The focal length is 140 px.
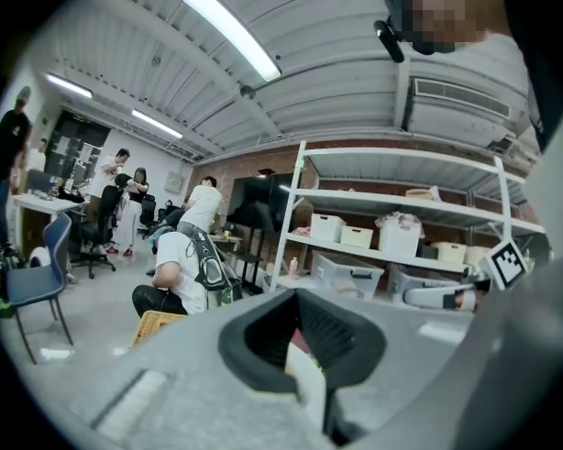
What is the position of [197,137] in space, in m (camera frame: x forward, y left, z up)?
(2.608, 1.953, 2.002)

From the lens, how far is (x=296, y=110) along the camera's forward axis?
1.683 metres

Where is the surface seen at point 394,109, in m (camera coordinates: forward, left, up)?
(1.056, -1.355, 1.413)

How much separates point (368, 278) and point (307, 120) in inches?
89.88

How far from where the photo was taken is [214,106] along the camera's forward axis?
1.773 m

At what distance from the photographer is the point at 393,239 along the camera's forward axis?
2.563 feet

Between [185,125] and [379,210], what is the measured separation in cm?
377.5

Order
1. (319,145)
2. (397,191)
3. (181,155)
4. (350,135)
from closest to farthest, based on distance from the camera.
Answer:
(397,191) < (350,135) < (319,145) < (181,155)

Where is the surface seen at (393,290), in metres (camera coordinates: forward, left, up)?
(0.896, -0.935, -0.567)

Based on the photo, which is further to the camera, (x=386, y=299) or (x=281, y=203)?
(x=281, y=203)

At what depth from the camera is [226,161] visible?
2933mm

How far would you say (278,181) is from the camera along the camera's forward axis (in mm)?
1556

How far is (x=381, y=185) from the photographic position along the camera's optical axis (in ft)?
4.373

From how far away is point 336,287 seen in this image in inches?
33.79

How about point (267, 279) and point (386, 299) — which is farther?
point (267, 279)

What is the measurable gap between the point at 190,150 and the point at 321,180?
11.694ft

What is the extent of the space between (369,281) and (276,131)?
8.222ft

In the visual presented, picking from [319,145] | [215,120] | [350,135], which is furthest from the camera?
[215,120]

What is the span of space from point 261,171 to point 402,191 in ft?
5.740

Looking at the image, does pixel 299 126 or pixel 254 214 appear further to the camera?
pixel 299 126

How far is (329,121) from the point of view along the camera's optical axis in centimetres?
174.0

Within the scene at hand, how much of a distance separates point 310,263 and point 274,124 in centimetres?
229.9

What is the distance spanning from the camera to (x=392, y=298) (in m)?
0.880
